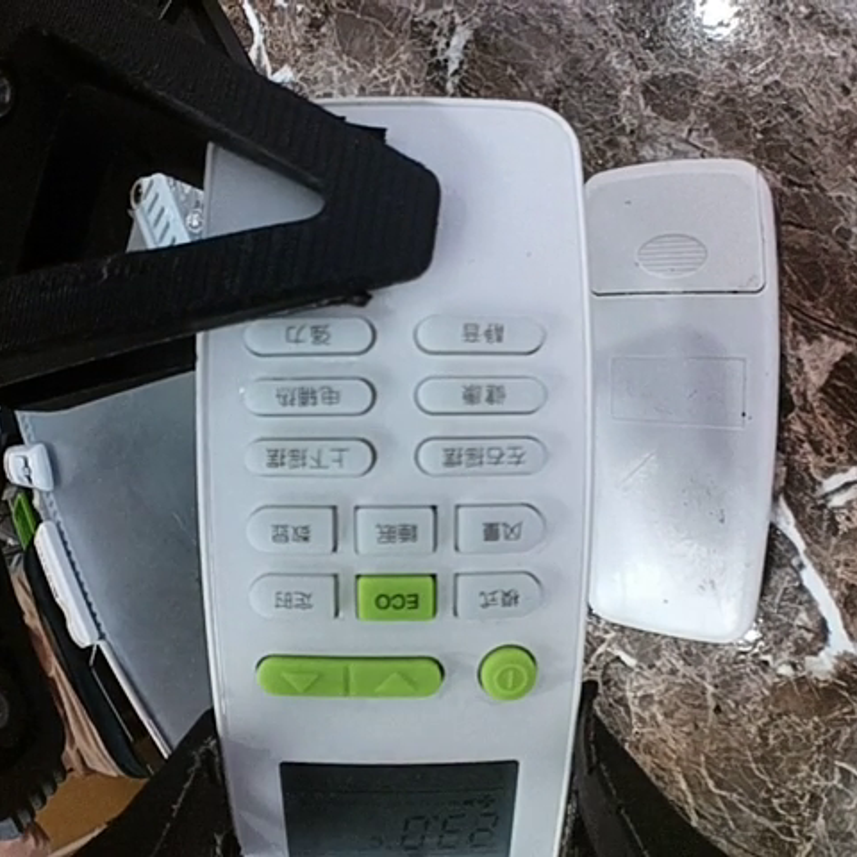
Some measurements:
Input: After a 90-degree counterclockwise rotation of the image, is the white remote control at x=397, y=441 positioned below or above the white plastic remote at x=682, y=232?
A. above B. below
Output: B
Input: Suppose the white plastic remote is pushed on its right side, camera view. Does it slide toward the white remote control?
A. yes B. no
Output: A
Input: With only the camera's flash lighting them and equally reflective surfaces, which should I tell someone will look brighter, the white remote control or the white plastic remote?
A. the white plastic remote B. the white remote control
Output: B
Input: If the camera moved only as far as the white remote control is away, would it still fall short of the white plastic remote?
A. no B. yes
Output: B
Input: Sorting the white remote control and the white plastic remote by pixel row counted from the top, smallest first, which ends up first in the list: the white remote control or the white plastic remote?
A. the white remote control B. the white plastic remote
Output: B
